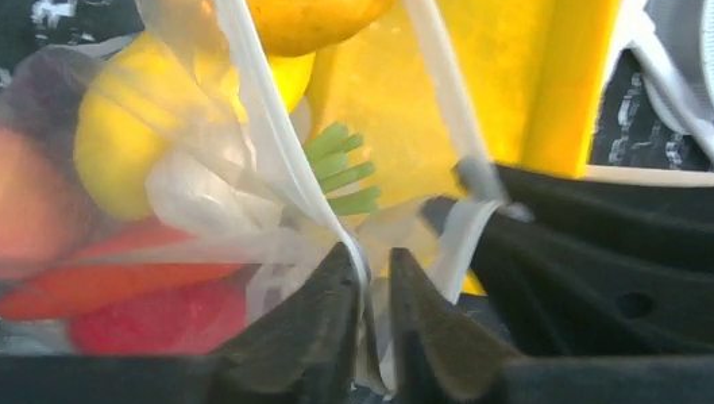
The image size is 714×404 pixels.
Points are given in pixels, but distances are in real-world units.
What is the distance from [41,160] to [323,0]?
140 millimetres

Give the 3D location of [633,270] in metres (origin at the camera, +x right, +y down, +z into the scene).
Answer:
(0.072, 0.018, 0.148)

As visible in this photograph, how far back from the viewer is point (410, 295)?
10.7cm

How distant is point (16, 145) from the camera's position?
24.8cm

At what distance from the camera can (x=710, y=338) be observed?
0.403ft

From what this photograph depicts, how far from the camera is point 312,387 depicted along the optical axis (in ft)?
0.23

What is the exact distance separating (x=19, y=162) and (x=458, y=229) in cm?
18.4

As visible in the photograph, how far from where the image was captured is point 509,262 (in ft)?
0.58

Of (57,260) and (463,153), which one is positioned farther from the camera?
(57,260)

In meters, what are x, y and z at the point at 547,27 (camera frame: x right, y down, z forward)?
(0.174, -0.159, 0.520)

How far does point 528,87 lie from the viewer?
0.51 m

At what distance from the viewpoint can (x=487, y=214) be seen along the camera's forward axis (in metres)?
0.18

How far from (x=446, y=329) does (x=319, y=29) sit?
134 mm

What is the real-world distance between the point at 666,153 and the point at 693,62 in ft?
0.37

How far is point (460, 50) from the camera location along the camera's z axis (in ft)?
1.54

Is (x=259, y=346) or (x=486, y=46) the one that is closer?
(x=259, y=346)

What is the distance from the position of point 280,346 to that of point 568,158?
439mm

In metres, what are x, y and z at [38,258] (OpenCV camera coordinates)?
(-0.132, 0.023, 0.246)

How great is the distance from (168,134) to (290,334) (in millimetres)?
139

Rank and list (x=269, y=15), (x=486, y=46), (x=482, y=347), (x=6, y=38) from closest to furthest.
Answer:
(x=482, y=347) < (x=269, y=15) < (x=6, y=38) < (x=486, y=46)

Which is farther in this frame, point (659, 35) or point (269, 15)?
point (659, 35)

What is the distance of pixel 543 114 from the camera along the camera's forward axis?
0.51 m

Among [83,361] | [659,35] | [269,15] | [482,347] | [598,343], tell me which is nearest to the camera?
[83,361]
